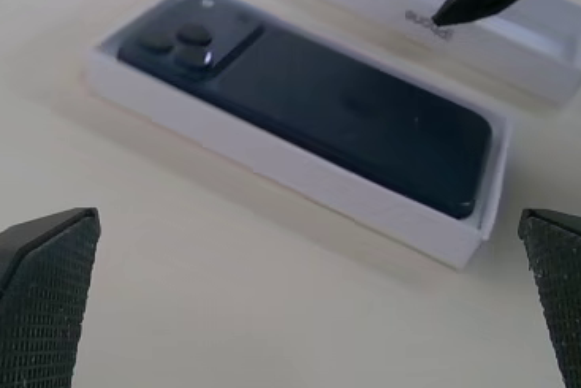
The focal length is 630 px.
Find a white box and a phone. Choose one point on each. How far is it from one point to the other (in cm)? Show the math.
White box: pixel (448, 239), depth ≈ 23.3 cm
Phone: pixel (396, 133), depth ≈ 25.2 cm
Offset in the image plane ≈ 4.4 cm
Depth offset = 25.2 - 23.3 = 1.9 cm
Straight-line distance = sqrt(offset in the image plane^2 + depth offset^2) = sqrt(4.4^2 + 1.9^2) = 4.8 cm
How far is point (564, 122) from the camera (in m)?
0.349
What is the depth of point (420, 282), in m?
0.236
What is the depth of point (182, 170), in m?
0.247
